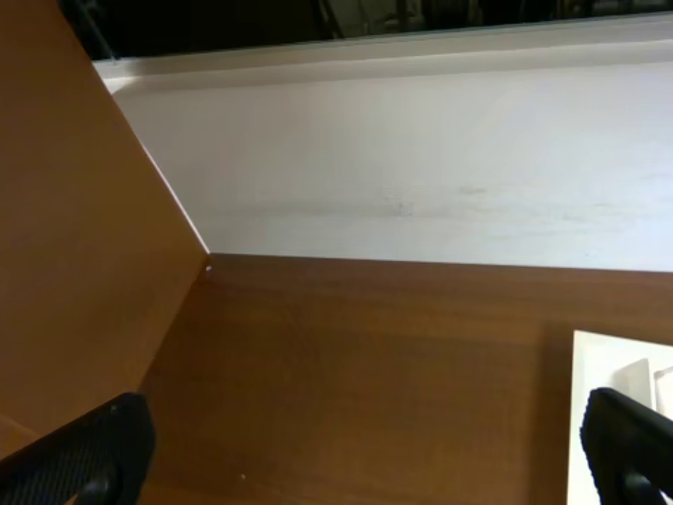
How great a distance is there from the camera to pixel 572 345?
650mm

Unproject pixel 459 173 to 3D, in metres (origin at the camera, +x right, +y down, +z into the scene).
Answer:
(0.179, -0.115, 0.650)

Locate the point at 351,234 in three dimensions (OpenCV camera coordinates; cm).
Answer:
(2.8, -3.1, 80.9)

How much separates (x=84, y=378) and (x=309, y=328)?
334 millimetres

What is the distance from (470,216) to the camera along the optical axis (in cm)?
70.8

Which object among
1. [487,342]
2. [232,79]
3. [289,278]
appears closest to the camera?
[232,79]

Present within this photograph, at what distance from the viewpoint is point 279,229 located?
2.776ft

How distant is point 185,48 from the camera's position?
2.259 feet

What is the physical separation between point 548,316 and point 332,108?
45.4 cm

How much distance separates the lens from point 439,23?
557 mm

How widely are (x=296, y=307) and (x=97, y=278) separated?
0.312 meters

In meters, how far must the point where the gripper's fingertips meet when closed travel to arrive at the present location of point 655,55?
0.567

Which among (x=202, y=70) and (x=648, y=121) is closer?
(x=648, y=121)

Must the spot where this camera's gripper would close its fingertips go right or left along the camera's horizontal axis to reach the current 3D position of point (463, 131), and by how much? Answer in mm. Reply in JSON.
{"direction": "right", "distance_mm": 164}

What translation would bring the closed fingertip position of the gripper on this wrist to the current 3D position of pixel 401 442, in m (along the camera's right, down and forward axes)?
(0.084, 0.227, 0.523)

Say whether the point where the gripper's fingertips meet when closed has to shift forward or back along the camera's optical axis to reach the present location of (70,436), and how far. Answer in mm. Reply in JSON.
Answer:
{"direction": "back", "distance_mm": 19}

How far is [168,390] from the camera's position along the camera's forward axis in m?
0.761

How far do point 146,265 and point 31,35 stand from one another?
0.360 m

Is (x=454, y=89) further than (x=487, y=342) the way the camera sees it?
No

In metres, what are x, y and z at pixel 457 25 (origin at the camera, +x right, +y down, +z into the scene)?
(0.151, -0.281, 0.553)

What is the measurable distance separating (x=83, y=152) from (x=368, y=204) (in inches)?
16.69

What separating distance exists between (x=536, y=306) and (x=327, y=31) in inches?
20.28

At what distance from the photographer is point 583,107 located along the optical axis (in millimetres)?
530

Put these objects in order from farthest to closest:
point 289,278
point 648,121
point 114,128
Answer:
1. point 289,278
2. point 114,128
3. point 648,121

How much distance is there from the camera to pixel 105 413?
0.085m

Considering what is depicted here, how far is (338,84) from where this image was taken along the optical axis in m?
0.596

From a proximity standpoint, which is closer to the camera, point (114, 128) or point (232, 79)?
point (232, 79)
